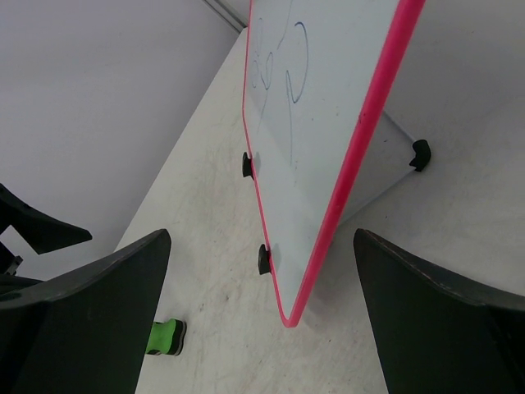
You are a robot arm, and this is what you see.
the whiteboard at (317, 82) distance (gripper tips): 3.4 in
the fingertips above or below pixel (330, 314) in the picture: above
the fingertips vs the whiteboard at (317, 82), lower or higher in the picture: lower
